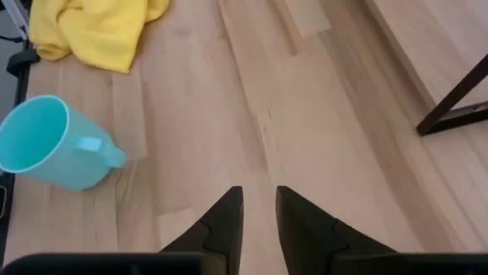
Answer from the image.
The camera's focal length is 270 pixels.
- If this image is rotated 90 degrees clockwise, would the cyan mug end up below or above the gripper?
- Above.
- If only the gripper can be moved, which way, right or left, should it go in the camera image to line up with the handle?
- Left.
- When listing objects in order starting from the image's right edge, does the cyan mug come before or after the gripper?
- After.
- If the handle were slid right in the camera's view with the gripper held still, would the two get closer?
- Yes.
